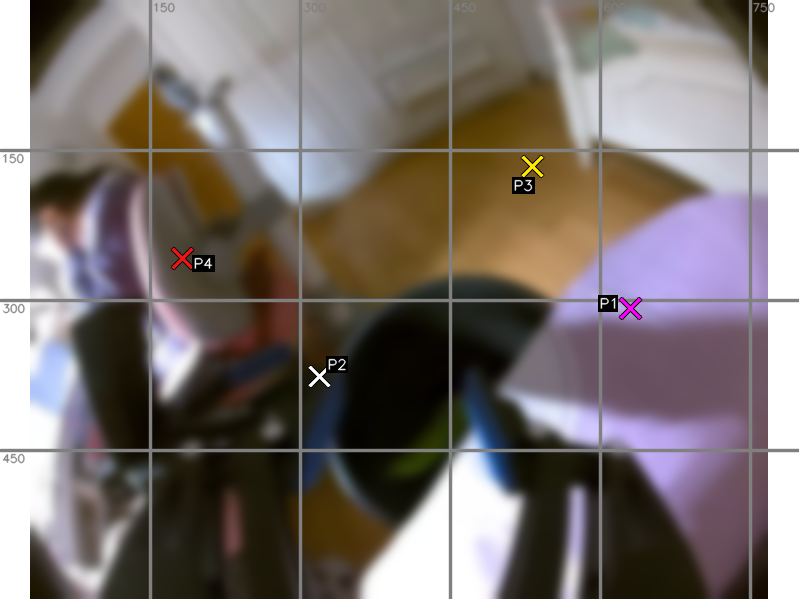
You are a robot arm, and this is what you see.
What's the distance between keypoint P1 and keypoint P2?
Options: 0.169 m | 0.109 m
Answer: 0.169 m
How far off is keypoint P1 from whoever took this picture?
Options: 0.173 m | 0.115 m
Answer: 0.115 m
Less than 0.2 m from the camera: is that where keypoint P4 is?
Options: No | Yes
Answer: No
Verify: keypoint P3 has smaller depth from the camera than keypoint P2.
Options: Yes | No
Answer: No
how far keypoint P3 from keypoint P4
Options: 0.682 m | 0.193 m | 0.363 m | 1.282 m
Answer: 1.282 m
